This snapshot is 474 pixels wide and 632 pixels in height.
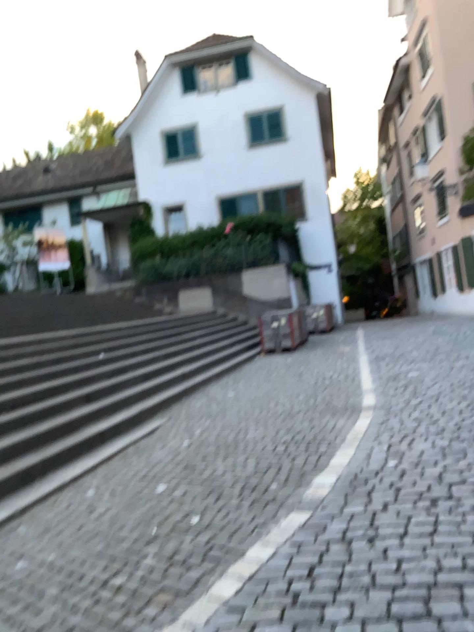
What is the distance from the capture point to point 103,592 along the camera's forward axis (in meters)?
2.69

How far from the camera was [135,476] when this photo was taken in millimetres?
4418

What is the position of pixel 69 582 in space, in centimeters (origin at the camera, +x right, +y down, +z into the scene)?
(-88, 145, 282)

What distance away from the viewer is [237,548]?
9.85ft

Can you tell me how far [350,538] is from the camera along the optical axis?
9.54ft

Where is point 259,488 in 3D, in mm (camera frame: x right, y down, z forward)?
(172, 1319, 3900)

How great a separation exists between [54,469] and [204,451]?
52.2 inches

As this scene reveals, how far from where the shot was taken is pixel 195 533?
10.7 feet

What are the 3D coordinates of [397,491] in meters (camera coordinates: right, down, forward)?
(1.05, 1.19, 3.46)

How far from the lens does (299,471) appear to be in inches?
163

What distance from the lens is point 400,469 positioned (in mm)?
3781

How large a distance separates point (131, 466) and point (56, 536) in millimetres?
1275

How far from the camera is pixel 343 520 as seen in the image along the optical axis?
315 cm

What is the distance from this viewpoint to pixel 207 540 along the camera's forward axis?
124 inches
